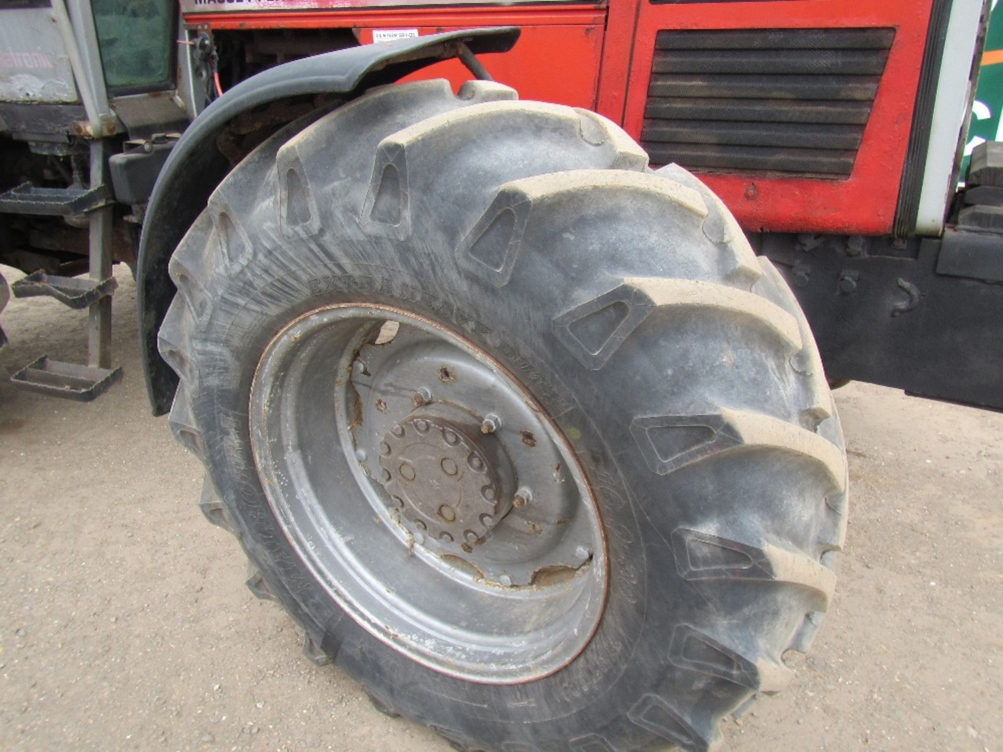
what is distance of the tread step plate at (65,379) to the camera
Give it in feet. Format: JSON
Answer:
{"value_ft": 9.1}
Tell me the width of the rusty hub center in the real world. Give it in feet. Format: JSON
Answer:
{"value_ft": 0.8}
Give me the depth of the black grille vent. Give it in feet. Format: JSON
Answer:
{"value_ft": 6.4}
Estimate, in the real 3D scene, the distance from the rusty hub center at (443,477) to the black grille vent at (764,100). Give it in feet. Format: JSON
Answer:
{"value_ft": 3.1}
